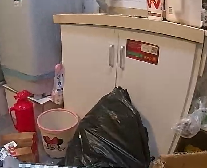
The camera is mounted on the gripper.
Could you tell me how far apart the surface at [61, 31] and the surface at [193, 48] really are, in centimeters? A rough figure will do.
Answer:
Around 66 centimeters.
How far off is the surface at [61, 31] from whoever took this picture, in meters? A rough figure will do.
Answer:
Around 0.98 meters.
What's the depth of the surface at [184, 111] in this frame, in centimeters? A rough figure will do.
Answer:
Around 74 centimeters.
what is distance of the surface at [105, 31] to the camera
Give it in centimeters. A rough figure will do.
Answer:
Around 84 centimeters.
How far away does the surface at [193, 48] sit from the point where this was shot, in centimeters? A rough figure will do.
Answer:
Around 64 centimeters.
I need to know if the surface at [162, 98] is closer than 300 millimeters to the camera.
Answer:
Nope.
